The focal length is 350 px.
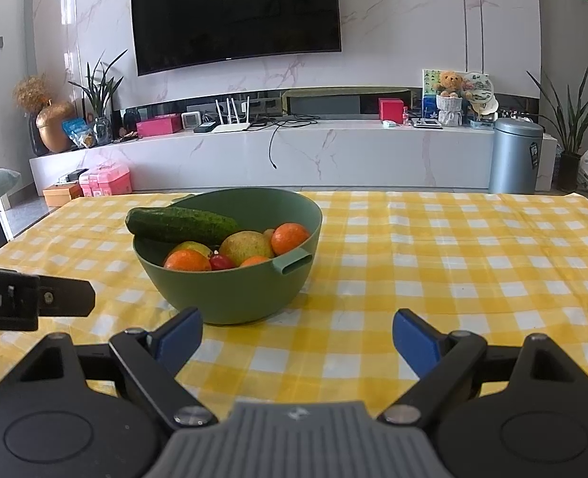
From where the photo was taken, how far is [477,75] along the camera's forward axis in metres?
1.60

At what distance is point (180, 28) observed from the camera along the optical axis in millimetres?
1681

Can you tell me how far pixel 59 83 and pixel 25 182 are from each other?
0.81 meters

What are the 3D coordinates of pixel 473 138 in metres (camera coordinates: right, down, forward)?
(0.896, -0.496, 1.562)

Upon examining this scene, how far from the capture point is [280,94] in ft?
6.23

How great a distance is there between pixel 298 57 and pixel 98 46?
1.36m

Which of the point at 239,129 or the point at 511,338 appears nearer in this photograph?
the point at 511,338

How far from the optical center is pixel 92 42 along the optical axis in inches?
72.38

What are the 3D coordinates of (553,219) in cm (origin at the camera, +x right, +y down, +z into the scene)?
(42.8, -2.9, 47.4)

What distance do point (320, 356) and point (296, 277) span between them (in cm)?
7.4

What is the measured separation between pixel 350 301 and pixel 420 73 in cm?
175.6

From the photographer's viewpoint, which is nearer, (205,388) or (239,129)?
(205,388)

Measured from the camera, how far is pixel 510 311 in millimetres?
311

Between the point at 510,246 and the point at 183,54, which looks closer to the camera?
the point at 510,246

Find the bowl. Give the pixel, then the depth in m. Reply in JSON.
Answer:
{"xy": [228, 289], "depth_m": 0.287}

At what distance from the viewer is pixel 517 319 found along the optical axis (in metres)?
0.30

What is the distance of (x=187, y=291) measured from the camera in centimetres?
29.1

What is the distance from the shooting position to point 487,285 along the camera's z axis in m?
0.35
